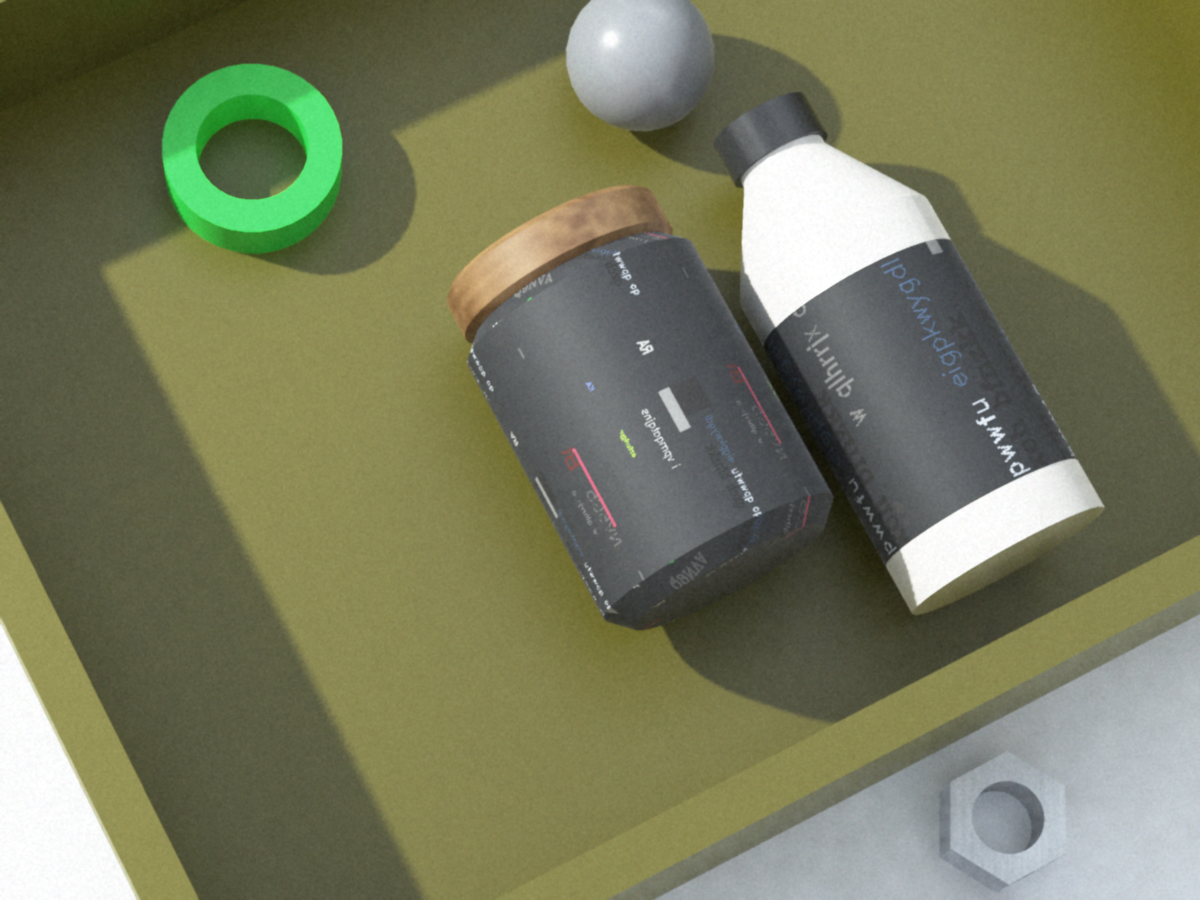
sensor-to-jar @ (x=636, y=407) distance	0.87 metres
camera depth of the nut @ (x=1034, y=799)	0.91 metres
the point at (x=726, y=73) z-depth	0.97 metres
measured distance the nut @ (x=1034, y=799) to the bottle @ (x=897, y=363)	0.13 metres
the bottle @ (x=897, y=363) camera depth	0.89 metres
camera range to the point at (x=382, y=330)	0.94 metres
